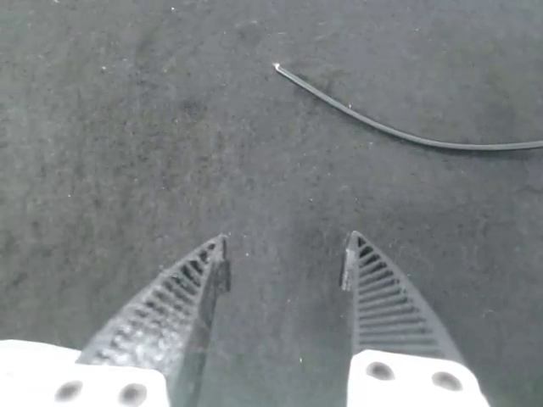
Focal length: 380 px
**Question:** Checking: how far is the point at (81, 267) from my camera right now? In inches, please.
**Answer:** ~6.8 inches

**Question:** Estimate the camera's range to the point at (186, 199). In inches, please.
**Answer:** ~6.9 inches

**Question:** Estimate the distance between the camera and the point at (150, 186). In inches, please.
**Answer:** ~7.1 inches

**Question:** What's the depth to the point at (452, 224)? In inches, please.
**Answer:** ~6.5 inches

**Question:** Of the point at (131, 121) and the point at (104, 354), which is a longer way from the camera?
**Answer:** the point at (131, 121)

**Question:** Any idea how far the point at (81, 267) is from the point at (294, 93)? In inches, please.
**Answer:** ~5.0 inches

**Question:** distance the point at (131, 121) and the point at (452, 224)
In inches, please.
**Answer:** ~6.1 inches

